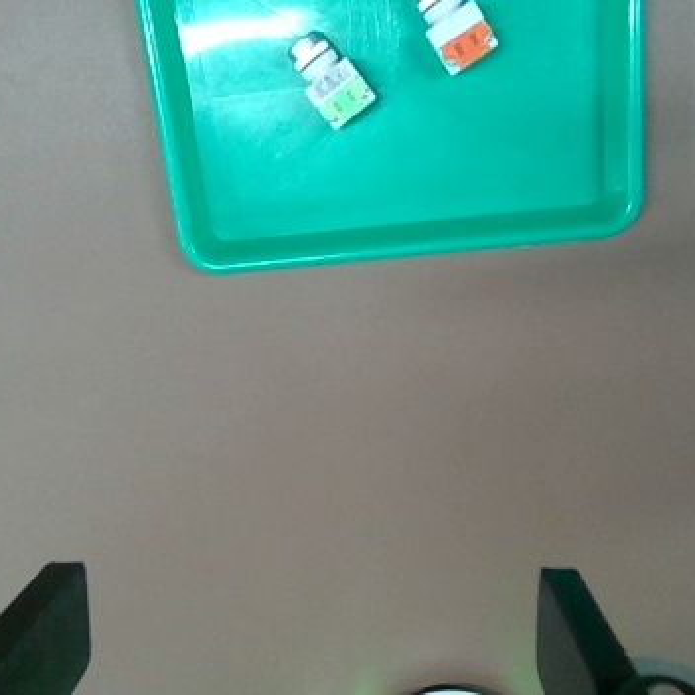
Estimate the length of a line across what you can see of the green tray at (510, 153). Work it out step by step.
Real span ~ 33.3 cm
Edges: (155, 93), (638, 36)
Apparent span = sqrt((638 - 155)**2 + (93 - 36)**2) = 486 px
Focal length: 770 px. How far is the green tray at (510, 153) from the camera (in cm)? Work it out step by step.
Depth = focal length * real span / apparent span = 770 * 33.3 / 486 = 52.8 cm
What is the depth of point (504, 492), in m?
0.647
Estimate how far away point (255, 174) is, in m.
0.573
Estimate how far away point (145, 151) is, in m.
0.568
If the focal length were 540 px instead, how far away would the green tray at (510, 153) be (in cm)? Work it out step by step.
Depth = focal length * real span / apparent span = 540 * 33.3 / 486 = 37.0 cm
